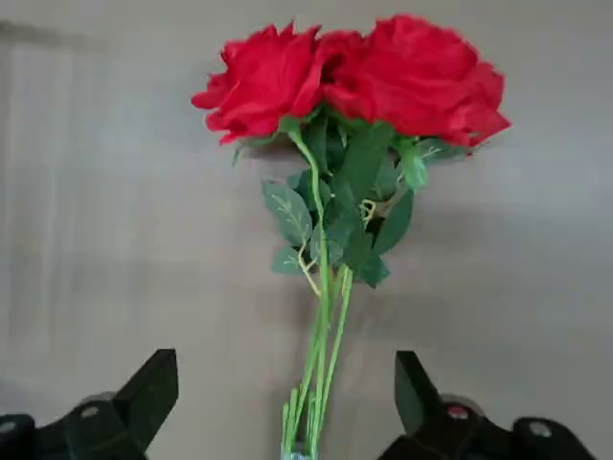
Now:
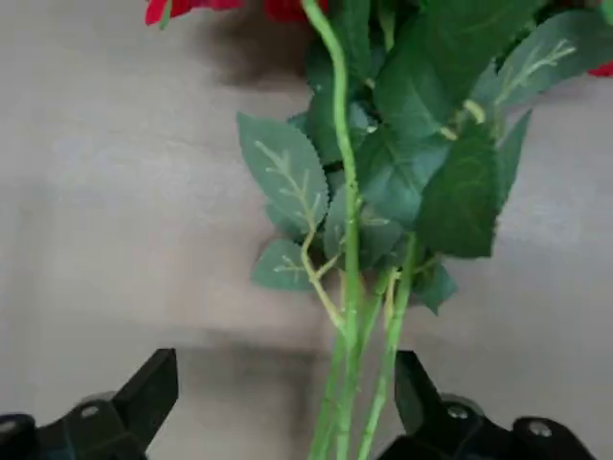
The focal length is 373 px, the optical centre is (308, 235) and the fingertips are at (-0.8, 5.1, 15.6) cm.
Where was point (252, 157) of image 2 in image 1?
[270, 202]
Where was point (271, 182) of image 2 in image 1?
[281, 215]
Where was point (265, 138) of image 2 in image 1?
[277, 193]
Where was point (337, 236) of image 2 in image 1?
[316, 247]
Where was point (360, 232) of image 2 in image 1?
[328, 246]
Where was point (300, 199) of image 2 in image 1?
[297, 226]
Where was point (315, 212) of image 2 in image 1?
[305, 233]
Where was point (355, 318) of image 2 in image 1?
[327, 291]
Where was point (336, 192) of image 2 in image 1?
[316, 224]
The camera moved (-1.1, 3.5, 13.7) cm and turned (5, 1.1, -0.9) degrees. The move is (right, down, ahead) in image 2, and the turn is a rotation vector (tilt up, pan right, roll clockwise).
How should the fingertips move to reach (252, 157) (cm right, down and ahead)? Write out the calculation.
In image 1: (270, 202)
Lens distortion: small
Corrected for the turn = (270, 202) rotated by (-5, -1.1, 0.9) degrees = (263, 234)
Disparity in y = 234 − 157 = 77 px
Pixels from centre = 234 − 235 = -1 px
Depth = (focal length × move down − pixels from centre × move ahead) ÷ disparity = (373 × 3.5 − (-1) × 13.7) ÷ 77 = (1305.5 − (-13.7)) ÷ 77 = 1319.2 ÷ 77 = 17.1 cm
Right of the camera = (x − centre x) × depth ÷ focal length = (252 − 308) × 17.1 ÷ 373 = -2.6 cm
Down from the camera = (y − centre y) × depth ÷ focal length = (157 − 235) × 17.1 ÷ 373 = -3.6 cm
From the fingertips = (right, down, depth) − fingertips = (-2.6, -3.6, 17.1) − (-0.8, 5.1, 15.6) = (-1.8, -8.7, 1.5) cm
Between the fingers? no
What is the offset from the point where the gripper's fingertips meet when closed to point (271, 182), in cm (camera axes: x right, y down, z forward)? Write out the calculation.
In image 1: (281, 215)
Lens distortion: small
Corrected for the turn = (281, 215) rotated by (-5, -1.1, 0.9) degrees = (274, 247)
Disparity in y = 247 − 182 = 65 px
Pixels from centre = 247 − 235 = 12 px
Depth = (focal length × move down − pixels from centre × move ahead) ÷ disparity = (373 × 3.5 − 12 × 13.7) ÷ 65 = (1305.5 − 164.4) ÷ 65 = 1141.1 ÷ 65 = 17.6 cm
Right of the camera = (x − centre x) × depth ÷ focal length = (271 − 308) × 17.6 ÷ 373 = -1.7 cm
Down from the camera = (y − centre y) × depth ÷ focal length = (182 − 235) × 17.6 ÷ 373 = -2.5 cm
From the fingertips = (right, down, depth) − fingertips = (-1.7, -2.5, 17.6) − (-0.8, 5.1, 15.6) = (-0.9, -7.6, 2.0) cm
Between the fingers? no
